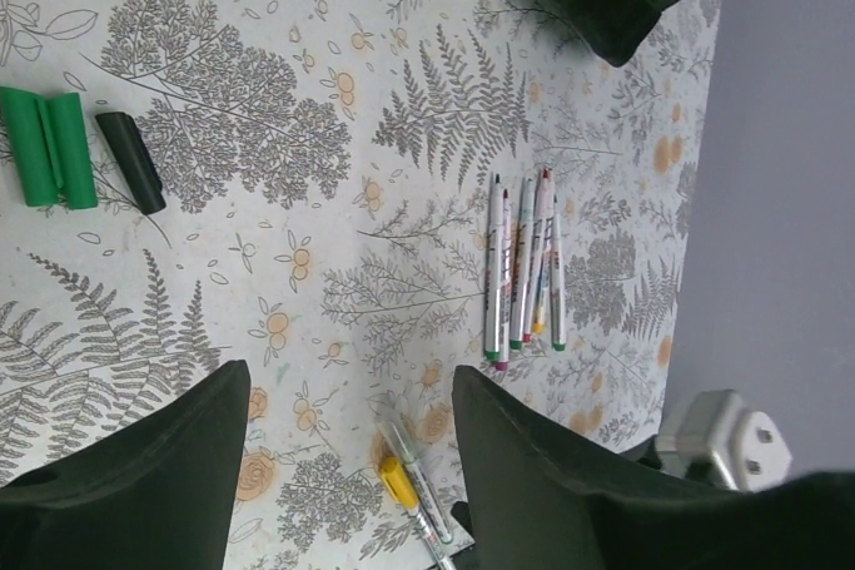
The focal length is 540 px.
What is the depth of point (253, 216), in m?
0.26
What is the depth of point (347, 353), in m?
0.32
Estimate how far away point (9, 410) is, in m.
0.20
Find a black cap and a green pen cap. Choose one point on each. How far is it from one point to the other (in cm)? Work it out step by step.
Black cap: pixel (118, 125), depth ≈ 20.7 cm
Green pen cap: pixel (44, 124), depth ≈ 19.1 cm
Offset across the image ≈ 2.0 cm
Depth offset = 20.7 - 19.1 = 1.6 cm
Straight-line distance = √(offset across the image² + depth offset²) = √(2.0² + 1.6²) = 2.6 cm
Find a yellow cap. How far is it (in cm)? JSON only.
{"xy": [391, 470], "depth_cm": 34.3}
